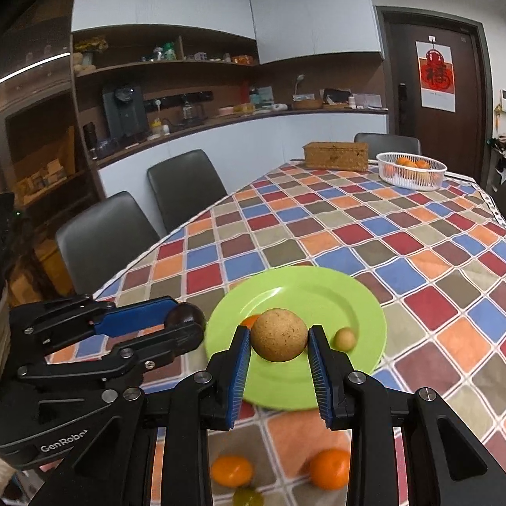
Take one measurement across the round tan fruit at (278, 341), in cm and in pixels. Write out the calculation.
Actual size ≈ 2.7 cm
Endpoints: (278, 308), (278, 362)
Size in the image = 362 - 308 = 54 px
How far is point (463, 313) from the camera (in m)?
0.27
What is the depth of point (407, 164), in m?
0.70
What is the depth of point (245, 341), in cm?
10.1
